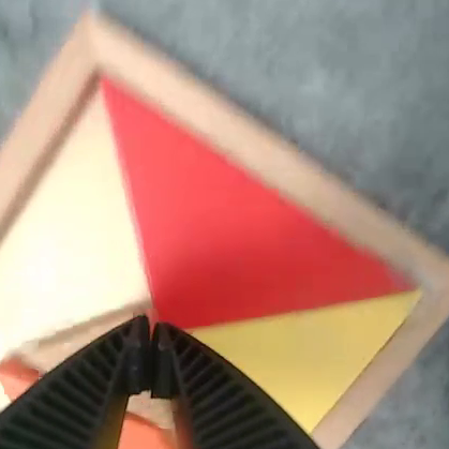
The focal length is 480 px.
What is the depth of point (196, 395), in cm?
9.9
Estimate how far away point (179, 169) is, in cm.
12.3
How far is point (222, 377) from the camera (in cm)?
10.4
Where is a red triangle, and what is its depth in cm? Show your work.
Position in the image: (232, 252)
Endpoints: (165, 320), (257, 182)
Size in the image = √((257 - 165)² + (320 - 182)²) = 166 px
Real size ≈ 4.4 cm
Depth = focal length · real size / size in the image = 480 · 4.4 / 166 = 12.7 cm
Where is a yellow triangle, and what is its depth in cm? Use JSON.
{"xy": [302, 356], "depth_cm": 13.3}
